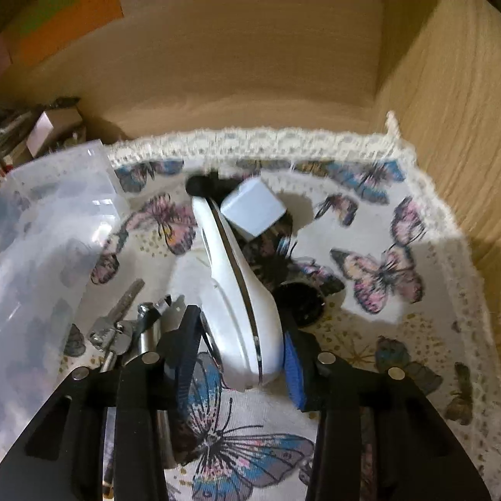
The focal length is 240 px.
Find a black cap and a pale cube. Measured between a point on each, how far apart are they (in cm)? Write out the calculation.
Black cap: at (300, 305), depth: about 13.7 cm
Pale cube: at (254, 209), depth: about 14.9 cm
Offset in the image plane: about 6.5 cm
Depth offset = 14.9 - 13.7 = 1.2 cm
Straight-line distance = sqrt(offset in the image plane^2 + depth offset^2) = sqrt(6.5^2 + 1.2^2) = 6.6 cm
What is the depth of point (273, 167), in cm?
22.0
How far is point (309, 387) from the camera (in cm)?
6.5
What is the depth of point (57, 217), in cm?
21.7
